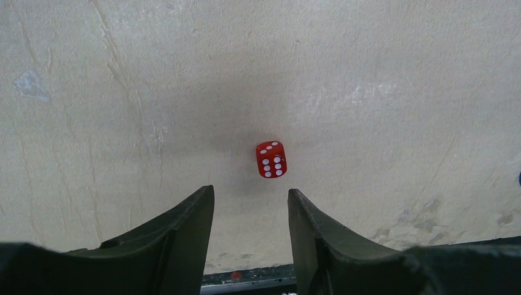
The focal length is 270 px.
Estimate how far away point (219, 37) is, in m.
0.140
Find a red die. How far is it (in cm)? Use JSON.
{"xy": [272, 165], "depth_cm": 16.2}
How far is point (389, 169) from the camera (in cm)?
19.0
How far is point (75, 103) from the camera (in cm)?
15.3
